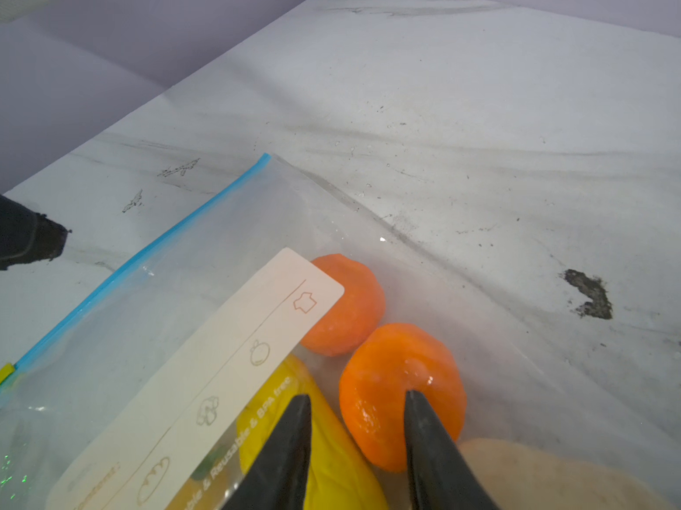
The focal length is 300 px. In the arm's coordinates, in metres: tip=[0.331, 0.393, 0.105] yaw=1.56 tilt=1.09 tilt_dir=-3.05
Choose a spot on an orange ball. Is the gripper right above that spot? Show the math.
Orange ball: at (380, 371)
Going straight down, the gripper lands at: (367, 420)
Offset right in the image ≈ 0.006 m
Offset up in the image ≈ 0.018 m
Image right, in the arm's axes = (cos(yaw), sin(yaw)) = (cos(1.56), sin(1.56)) = (0.011, 1.000)
Image up, in the arm's axes = (-sin(yaw), cos(yaw)) = (-1.000, 0.011)
Move = offset right × image right + offset up × image up = 0.006 × (0.011, 1.000) + 0.018 × (-1.000, 0.011) = (-0.018, 0.006) m
New position = tip + move = (0.331, 0.393) + (-0.018, 0.006) = (0.313, 0.399) m
Length of the move = √((-0.018)² + 0.006²) = 0.019 m
Lined up (within 0.02 m)? 0.019 < 0.02, so yes
